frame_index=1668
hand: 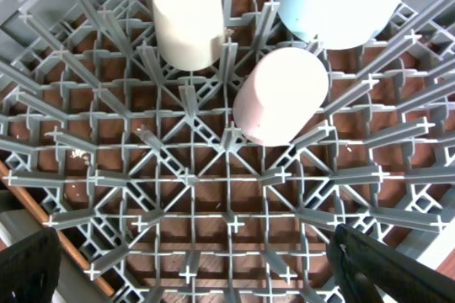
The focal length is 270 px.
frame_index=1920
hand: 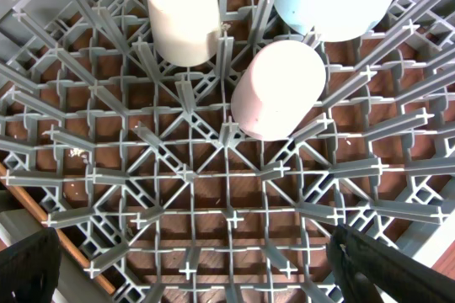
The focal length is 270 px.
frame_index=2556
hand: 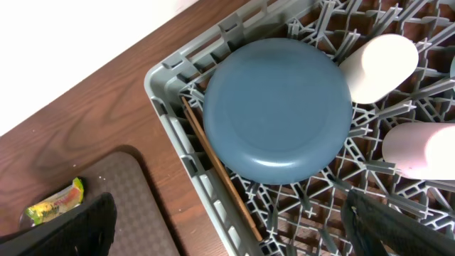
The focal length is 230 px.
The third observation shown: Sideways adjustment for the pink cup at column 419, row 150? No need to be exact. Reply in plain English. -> Around 21 centimetres right.
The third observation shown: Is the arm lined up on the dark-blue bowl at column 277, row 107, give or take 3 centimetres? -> no
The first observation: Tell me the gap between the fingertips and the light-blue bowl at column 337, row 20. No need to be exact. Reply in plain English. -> Approximately 25 centimetres.
